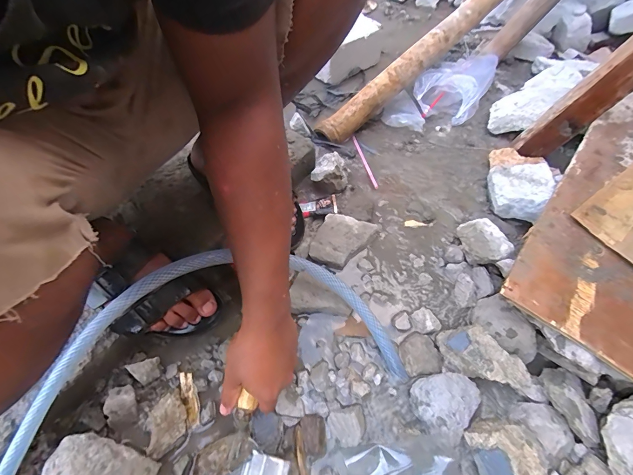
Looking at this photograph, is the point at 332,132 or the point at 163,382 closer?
the point at 163,382

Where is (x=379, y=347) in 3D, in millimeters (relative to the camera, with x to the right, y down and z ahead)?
(91, 160, 463)

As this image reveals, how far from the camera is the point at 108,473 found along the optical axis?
346 mm

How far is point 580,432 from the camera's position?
0.384m

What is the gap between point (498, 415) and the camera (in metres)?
0.423

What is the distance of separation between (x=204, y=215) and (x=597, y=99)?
742 mm

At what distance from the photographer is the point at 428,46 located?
79.3 cm

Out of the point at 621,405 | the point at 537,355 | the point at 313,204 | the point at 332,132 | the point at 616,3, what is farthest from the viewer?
the point at 616,3

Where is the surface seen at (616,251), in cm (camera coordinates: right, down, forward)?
(42.9, 2.0, 45.5)

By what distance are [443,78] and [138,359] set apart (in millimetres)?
853

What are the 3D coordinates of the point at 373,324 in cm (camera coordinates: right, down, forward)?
(8.1, 12.4, 45.3)

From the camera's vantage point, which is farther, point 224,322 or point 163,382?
point 224,322

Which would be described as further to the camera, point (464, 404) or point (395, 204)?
point (395, 204)

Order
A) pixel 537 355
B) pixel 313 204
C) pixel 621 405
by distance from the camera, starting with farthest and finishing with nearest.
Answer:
pixel 313 204
pixel 537 355
pixel 621 405

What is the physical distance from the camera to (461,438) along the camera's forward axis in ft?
1.328

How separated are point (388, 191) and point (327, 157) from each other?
141 millimetres

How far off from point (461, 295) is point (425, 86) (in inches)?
21.16

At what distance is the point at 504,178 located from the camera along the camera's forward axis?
59.9cm

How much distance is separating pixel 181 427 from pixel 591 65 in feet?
4.151

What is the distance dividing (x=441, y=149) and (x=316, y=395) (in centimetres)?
59.5

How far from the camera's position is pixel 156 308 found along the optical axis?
0.406 m

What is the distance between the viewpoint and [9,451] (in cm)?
34.3

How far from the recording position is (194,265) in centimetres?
41.1
